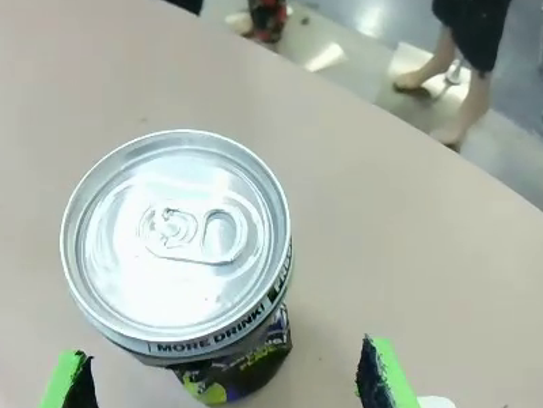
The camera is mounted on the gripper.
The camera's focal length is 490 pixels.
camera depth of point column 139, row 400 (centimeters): 21
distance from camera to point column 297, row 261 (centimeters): 25
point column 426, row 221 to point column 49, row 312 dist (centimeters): 21
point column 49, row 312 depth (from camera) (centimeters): 23
